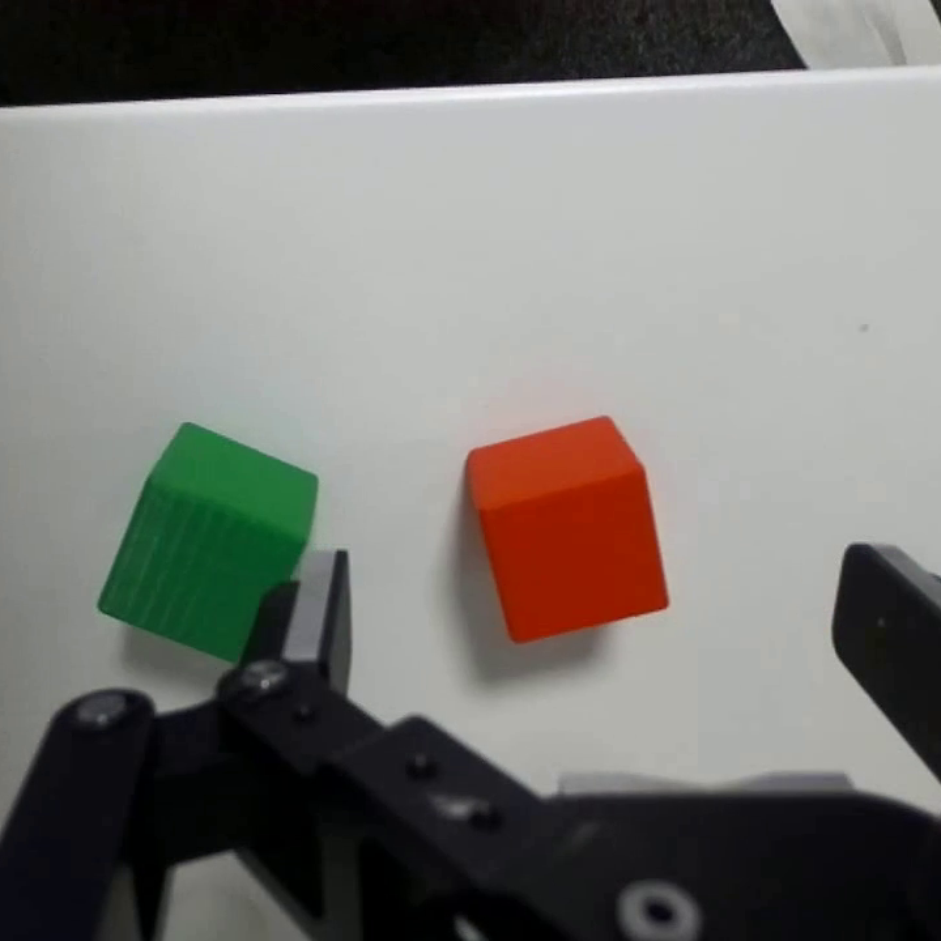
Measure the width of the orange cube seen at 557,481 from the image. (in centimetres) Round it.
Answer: Roughly 5 centimetres
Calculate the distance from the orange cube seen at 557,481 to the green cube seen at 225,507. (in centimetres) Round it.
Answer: Roughly 10 centimetres
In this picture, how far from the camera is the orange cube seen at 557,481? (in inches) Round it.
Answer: Roughly 10 inches
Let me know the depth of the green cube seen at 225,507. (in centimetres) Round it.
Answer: Roughly 26 centimetres
